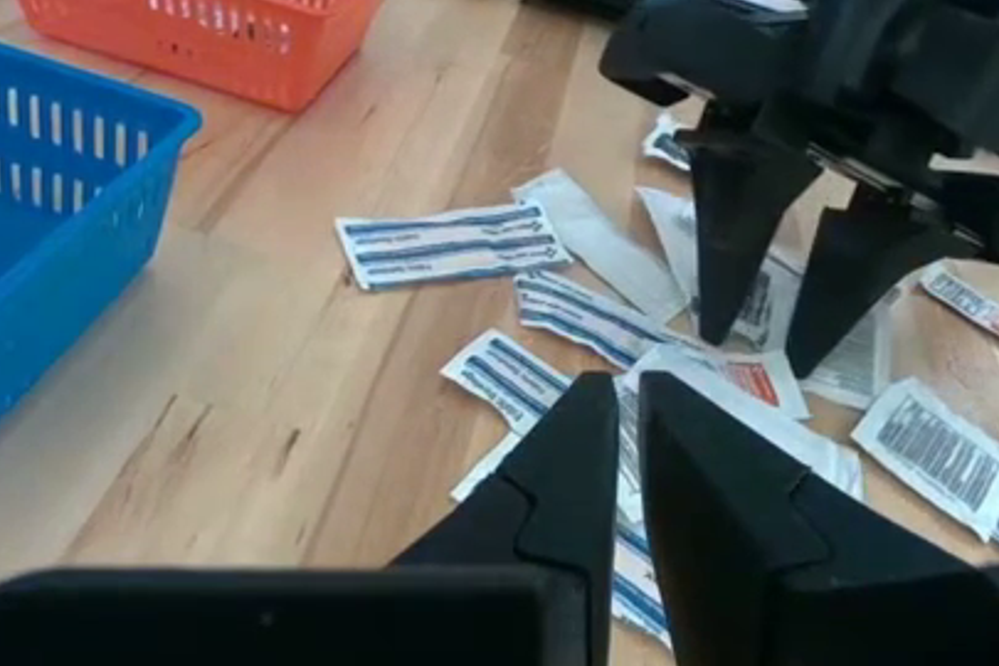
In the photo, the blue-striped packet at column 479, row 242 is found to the left of the gripper.
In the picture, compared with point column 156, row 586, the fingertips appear higher.
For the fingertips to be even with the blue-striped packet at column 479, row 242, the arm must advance 21.5 centimetres.
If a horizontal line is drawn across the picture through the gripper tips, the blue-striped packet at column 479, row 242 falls above it.
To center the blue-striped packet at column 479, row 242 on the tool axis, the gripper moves 4.3 centimetres left and 4.4 centimetres down.
